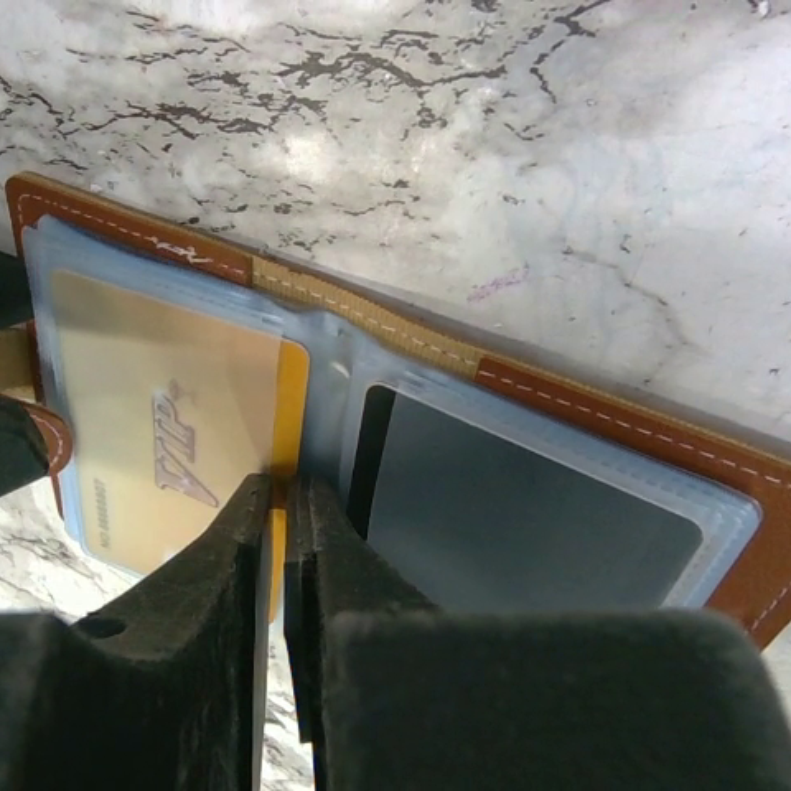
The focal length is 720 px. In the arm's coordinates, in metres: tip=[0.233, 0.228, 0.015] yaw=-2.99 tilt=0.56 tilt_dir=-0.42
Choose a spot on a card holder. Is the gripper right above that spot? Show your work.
Card holder: at (747, 567)
Spot straight below the gripper: (299, 471)
Error right in the image ≈ 0.081 m
Error up in the image ≈ 0.017 m (measured parallel to the ground, though from here the point appears below the landing spot)
Image right, in the arm's axes = (cos(yaw), sin(yaw)) = (cos(-2.99), sin(-2.99)) = (-0.989, -0.151)
Image up, in the arm's axes = (-sin(yaw), cos(yaw)) = (0.151, -0.989)
Move = error right × image right + error up × image up = 0.081 × (-0.989, -0.151) + 0.017 × (0.151, -0.989) = (-0.078, -0.029) m
New position = tip + move = (0.233, 0.228) + (-0.078, -0.029) = (0.155, 0.199) m
Length of the move = √((-0.078)² + (-0.029)²) = 0.083 m
Lined up (within 0.02 m)? 0.083 ≥ 0.02, so no
